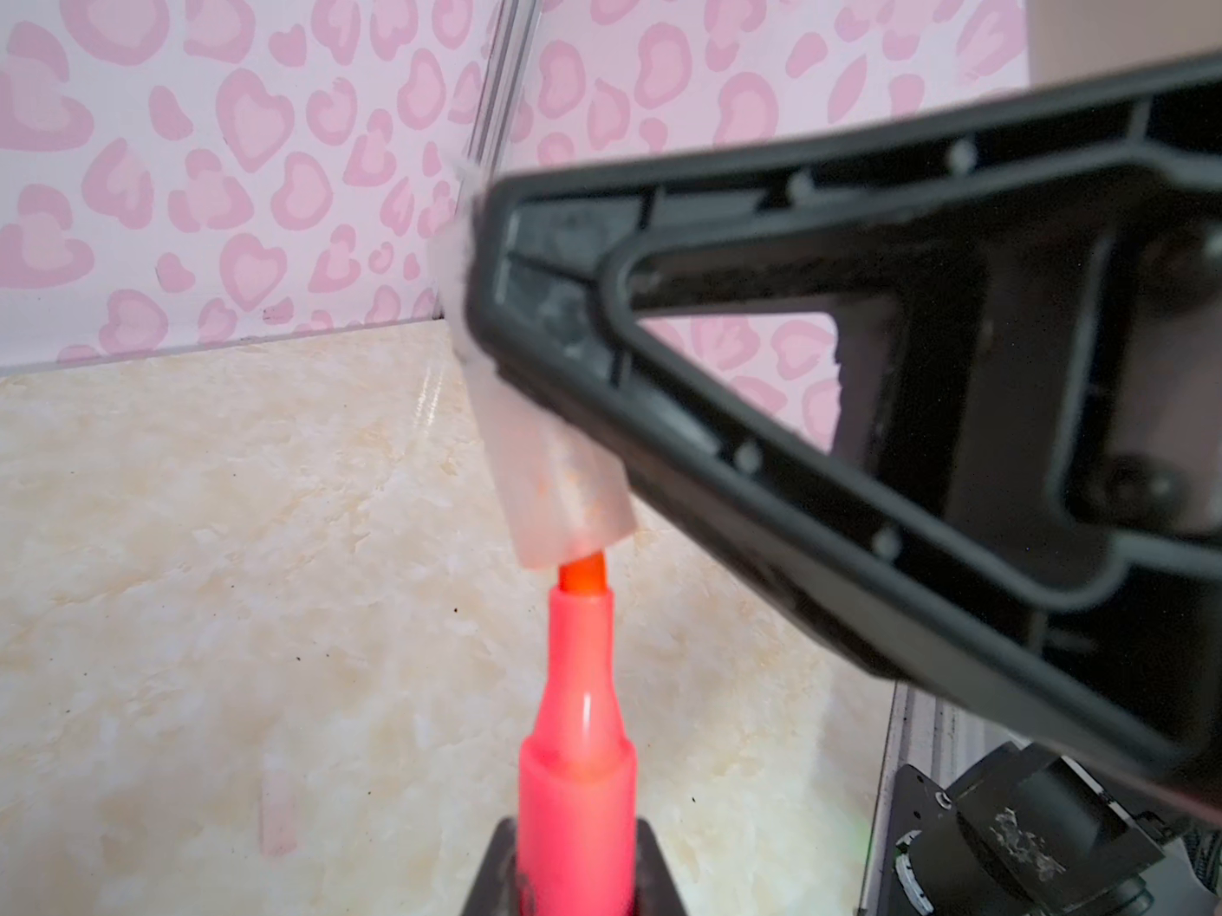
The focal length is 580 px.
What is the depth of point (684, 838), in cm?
38.0
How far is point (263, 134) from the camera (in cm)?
54.6
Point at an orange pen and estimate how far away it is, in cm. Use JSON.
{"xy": [576, 814], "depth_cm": 6.7}
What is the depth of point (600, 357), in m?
0.06
